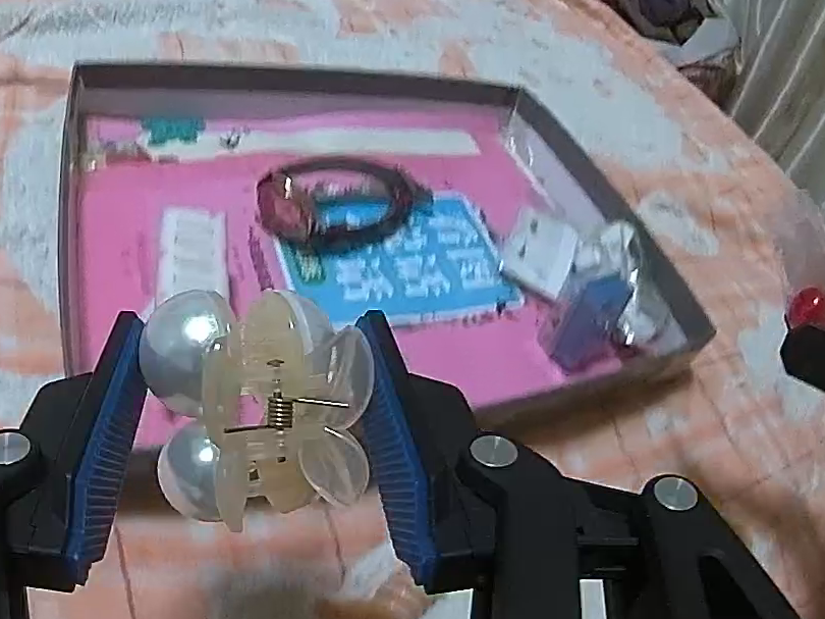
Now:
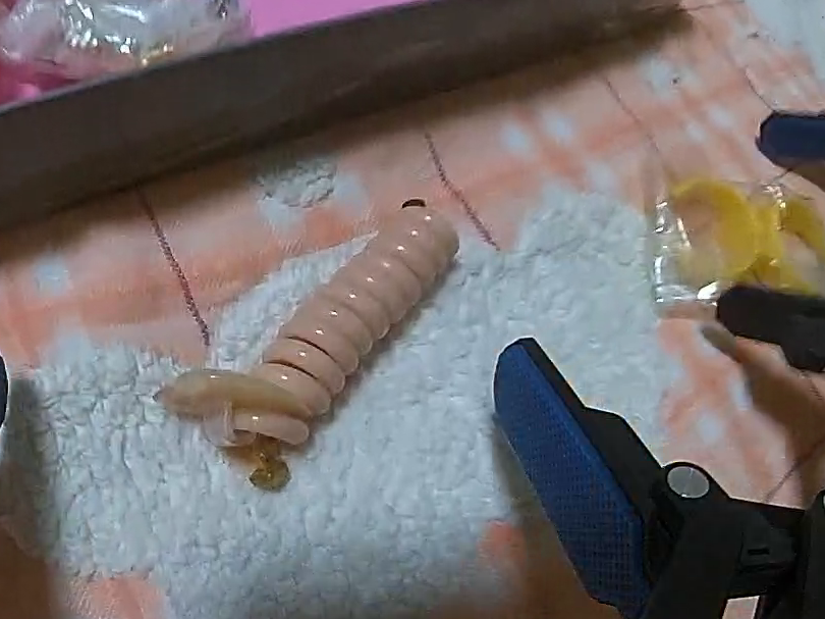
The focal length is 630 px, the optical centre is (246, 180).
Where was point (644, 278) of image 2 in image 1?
hidden
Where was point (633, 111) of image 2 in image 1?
[629, 452]
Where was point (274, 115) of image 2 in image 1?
hidden
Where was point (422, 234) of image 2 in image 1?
hidden
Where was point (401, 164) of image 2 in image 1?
hidden
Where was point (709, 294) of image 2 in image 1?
hidden
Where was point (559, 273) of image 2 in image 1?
hidden
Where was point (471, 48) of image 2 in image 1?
[535, 414]
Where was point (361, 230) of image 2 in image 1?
hidden
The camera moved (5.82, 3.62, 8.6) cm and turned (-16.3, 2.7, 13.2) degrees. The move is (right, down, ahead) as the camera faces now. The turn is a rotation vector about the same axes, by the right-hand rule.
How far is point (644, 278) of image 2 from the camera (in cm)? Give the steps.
In image 1: hidden, so can't triangulate
Estimated depth ≈ 14.8 cm
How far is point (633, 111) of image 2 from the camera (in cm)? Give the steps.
In image 1: (629, 452)
Lens distortion: too large to triangulate
Estimated depth ≈ 18.0 cm
